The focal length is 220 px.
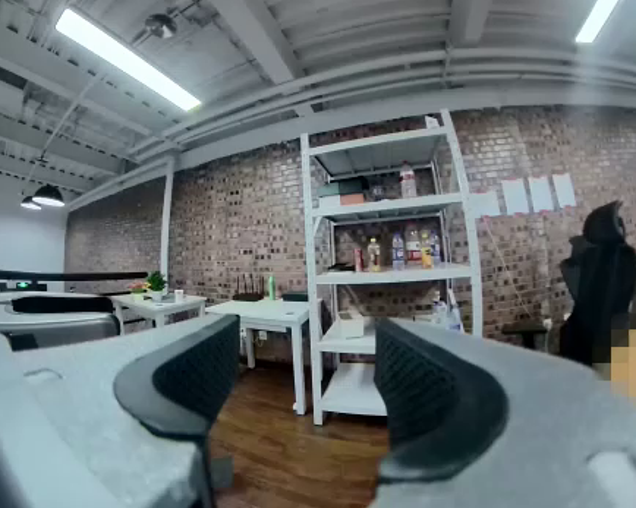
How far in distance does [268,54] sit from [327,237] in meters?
1.58

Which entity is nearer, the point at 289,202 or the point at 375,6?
the point at 375,6

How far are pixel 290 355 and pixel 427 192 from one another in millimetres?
1916

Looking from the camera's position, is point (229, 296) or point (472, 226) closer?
point (472, 226)

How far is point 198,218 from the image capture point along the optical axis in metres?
2.44

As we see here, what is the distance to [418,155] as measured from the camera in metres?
1.50

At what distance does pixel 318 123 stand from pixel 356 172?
2.226ft

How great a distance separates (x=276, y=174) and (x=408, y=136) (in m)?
1.37

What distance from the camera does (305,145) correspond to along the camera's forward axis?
136.4 cm

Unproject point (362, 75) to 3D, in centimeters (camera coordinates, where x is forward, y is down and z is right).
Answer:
(161.2, -161.7, 43.7)

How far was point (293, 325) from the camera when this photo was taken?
4.772 feet

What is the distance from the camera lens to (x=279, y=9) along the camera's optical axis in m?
1.02

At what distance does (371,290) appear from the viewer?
6.148 feet

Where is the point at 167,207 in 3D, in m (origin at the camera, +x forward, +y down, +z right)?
(2.435, -0.532, -1.908)

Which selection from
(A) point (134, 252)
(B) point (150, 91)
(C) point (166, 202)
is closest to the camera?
(B) point (150, 91)

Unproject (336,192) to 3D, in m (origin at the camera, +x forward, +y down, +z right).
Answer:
(1.342, -0.380, 0.117)

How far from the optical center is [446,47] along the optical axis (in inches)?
51.00

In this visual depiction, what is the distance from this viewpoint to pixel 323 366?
6.657 ft

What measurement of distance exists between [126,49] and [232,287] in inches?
87.85

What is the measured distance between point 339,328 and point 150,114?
10.443 feet

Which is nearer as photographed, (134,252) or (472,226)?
(472,226)

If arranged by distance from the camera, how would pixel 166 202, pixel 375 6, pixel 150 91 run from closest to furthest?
pixel 375 6 < pixel 150 91 < pixel 166 202

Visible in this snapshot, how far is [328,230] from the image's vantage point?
1927mm
